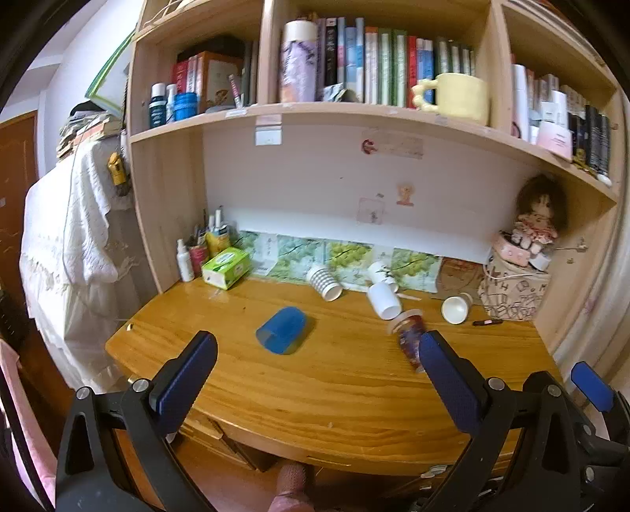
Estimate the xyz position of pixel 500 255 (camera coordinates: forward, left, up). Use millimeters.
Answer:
(514, -498, 21)

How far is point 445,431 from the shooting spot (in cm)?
29.2

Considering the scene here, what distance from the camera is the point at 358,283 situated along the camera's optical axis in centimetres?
69.6

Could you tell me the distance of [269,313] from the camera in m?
0.572

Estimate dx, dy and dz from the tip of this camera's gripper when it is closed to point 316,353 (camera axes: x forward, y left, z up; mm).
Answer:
(336, -4, -146)

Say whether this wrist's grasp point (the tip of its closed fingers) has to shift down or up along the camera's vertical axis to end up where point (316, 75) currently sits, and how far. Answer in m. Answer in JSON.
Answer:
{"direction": "up", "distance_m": 0.360}

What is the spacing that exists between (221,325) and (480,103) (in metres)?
0.674

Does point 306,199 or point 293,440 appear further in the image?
point 306,199

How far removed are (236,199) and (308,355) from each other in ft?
1.756

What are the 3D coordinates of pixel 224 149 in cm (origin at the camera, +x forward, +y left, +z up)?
(66.3, 28.3, 35.8)

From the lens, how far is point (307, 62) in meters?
0.296

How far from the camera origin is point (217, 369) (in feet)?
1.353

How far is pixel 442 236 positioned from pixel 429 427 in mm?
505

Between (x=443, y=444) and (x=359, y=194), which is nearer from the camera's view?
(x=443, y=444)

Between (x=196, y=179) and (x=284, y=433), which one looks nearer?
(x=284, y=433)

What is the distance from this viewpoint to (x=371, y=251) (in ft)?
2.303

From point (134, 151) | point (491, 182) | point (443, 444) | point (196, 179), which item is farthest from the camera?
point (196, 179)

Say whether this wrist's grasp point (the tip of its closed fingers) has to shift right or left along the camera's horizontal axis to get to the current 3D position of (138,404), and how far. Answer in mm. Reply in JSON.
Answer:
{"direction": "left", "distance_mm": 57}

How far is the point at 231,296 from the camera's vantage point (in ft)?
2.046

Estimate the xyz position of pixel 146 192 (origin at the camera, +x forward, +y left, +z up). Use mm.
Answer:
(496, 436, 183)

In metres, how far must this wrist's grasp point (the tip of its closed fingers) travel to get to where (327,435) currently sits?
0.297

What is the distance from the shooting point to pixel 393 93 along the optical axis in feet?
1.218

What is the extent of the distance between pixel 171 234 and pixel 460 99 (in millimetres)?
755

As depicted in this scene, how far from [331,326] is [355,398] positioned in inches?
7.56

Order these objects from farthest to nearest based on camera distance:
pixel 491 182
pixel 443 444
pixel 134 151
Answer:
pixel 491 182
pixel 134 151
pixel 443 444

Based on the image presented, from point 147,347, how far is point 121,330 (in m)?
0.126

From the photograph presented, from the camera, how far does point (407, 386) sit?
388 mm
